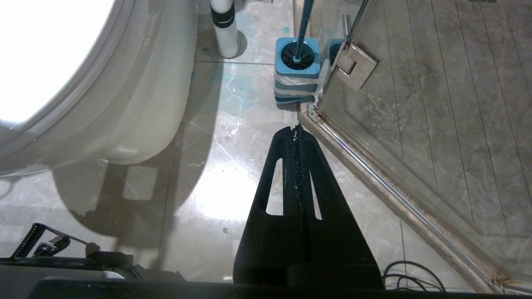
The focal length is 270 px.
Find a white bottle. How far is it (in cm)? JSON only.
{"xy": [227, 51], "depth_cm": 75.5}
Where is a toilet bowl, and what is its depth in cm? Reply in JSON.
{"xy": [97, 55], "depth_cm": 23.9}
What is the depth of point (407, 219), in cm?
61.4
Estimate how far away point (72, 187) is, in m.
0.669
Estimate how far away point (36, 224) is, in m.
0.630
